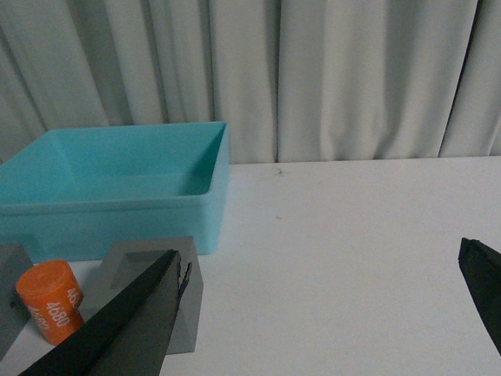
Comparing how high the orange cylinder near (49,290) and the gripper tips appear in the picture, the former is lower.
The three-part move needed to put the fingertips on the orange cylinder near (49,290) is 8.9 inches left, 7.4 inches down and 5.9 inches forward.
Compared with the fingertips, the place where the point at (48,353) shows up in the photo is lower.
